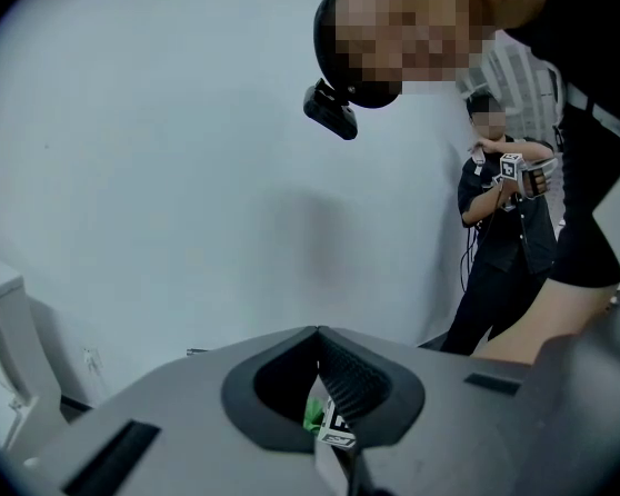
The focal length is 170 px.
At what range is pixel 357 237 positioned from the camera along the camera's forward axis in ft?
1.715

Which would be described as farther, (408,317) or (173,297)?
(408,317)

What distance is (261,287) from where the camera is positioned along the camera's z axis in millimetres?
424

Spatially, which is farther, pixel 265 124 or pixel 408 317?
pixel 408 317

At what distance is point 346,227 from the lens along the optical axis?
500 mm

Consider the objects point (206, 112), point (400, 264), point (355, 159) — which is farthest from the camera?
point (400, 264)

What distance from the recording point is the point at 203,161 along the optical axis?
322mm

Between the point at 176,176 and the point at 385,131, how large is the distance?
0.676 m

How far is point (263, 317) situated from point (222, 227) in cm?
26.2

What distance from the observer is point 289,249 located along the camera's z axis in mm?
440

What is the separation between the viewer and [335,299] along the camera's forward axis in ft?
1.710

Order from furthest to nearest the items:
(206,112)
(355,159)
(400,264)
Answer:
(400,264), (355,159), (206,112)

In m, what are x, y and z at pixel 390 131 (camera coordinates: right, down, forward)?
(0.308, -0.447, 0.529)

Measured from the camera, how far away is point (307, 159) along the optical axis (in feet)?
1.378

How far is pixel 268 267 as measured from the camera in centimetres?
42.4

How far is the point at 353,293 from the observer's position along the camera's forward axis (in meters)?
0.548

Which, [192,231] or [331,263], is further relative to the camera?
[331,263]

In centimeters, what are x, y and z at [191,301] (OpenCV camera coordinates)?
(-29.5, 13.4, 35.7)

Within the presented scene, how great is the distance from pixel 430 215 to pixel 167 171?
984 mm

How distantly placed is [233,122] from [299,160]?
0.626 ft

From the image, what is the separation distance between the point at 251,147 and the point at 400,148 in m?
0.561

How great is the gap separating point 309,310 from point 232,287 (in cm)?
23.3

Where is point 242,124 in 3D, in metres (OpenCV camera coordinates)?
(-0.165, -0.303, 0.338)
